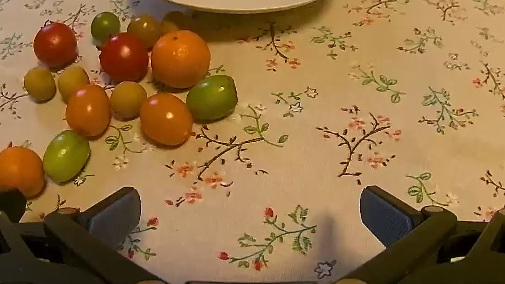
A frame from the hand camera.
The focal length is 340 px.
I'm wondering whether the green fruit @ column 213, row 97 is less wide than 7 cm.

Yes.

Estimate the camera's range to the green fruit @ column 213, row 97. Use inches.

It's roughly 8 in from the lens.

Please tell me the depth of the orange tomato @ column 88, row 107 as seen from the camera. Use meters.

Its depth is about 0.21 m.

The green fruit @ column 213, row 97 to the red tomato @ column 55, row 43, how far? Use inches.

6 in

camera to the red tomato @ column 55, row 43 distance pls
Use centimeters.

Around 24 cm.

